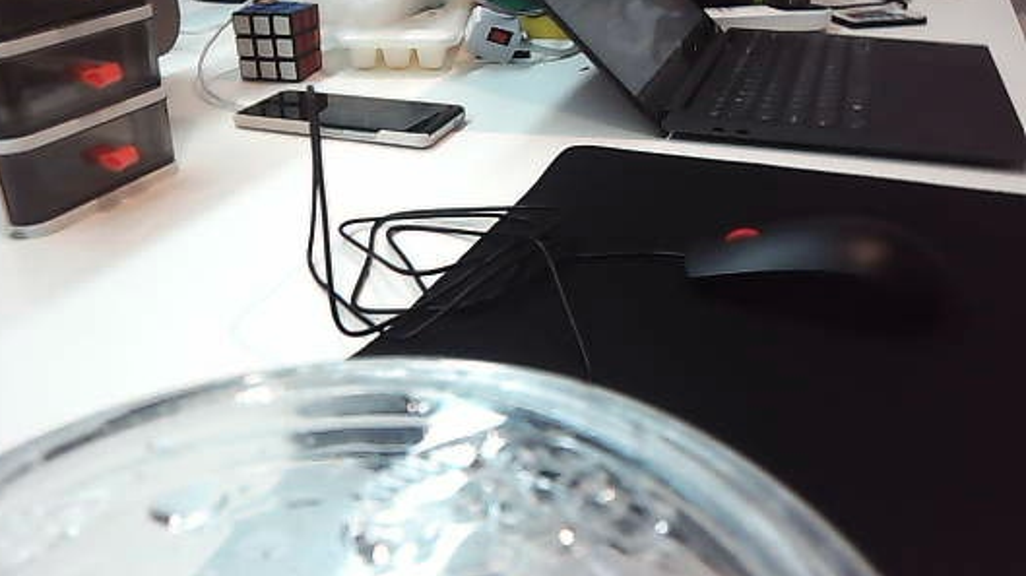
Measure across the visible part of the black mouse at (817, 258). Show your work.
True size ~ 4.6 cm
Edges: (812, 315), (821, 217)
Size in pixels = sqrt((821 - 812)**2 + (315 - 217)**2) = 98 px
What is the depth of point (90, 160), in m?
0.52
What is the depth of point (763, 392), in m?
0.33
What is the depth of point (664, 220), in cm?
47.8
